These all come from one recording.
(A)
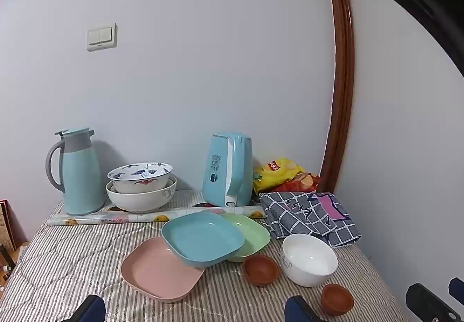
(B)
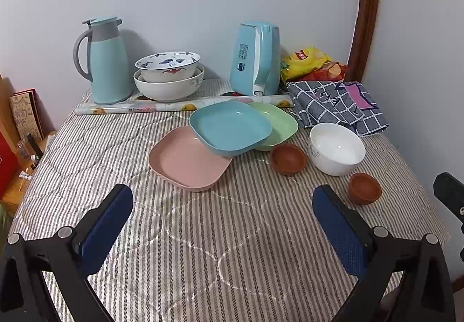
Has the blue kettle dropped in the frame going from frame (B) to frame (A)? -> Yes.
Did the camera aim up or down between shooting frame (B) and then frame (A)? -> Up.
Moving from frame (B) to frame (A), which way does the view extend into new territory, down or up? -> Up.
